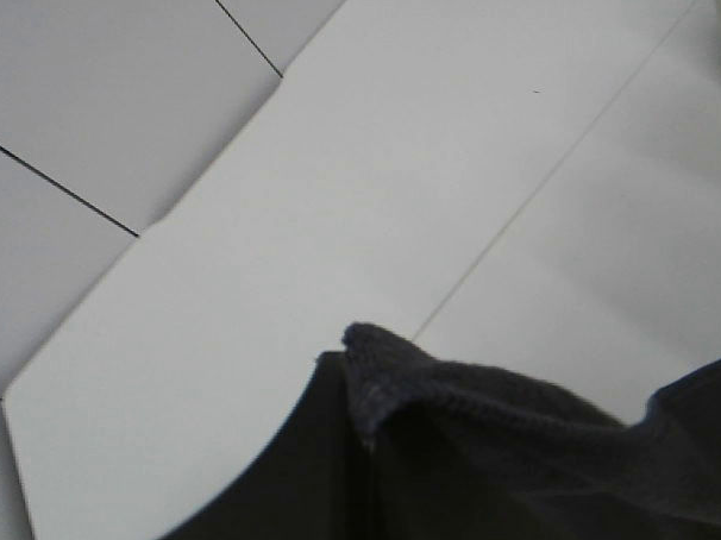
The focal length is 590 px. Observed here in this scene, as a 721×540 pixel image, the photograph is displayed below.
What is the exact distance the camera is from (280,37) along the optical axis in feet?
3.425

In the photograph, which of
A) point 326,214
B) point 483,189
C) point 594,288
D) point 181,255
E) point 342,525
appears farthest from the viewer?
point 181,255

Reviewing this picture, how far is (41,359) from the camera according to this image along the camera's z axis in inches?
42.05

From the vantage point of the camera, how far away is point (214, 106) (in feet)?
3.372

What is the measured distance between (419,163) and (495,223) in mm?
162

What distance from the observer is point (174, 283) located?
96.9 centimetres

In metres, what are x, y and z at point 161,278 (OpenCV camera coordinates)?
(-0.336, 0.015, 0.992)

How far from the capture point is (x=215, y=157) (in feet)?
3.546

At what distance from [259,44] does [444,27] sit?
33.1 centimetres

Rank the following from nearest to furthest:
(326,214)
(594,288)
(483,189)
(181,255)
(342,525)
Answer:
(342,525)
(594,288)
(483,189)
(326,214)
(181,255)

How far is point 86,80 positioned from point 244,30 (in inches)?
10.90

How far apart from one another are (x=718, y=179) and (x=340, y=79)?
606mm

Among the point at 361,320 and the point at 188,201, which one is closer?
the point at 361,320

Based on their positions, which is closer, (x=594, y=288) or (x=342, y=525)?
(x=342, y=525)

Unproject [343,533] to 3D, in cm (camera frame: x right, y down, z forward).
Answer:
(-0.2, 2.7, 6.3)

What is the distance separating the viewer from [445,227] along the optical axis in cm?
73.4

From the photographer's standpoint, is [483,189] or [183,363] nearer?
[483,189]

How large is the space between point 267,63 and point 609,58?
59.1cm

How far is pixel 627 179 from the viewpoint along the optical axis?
637 mm

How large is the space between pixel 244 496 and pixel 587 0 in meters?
0.874

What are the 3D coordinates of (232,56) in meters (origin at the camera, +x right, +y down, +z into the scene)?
(-0.222, -0.370, 1.002)

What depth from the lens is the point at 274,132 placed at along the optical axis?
1.018m

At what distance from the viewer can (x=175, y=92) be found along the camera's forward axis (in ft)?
3.180
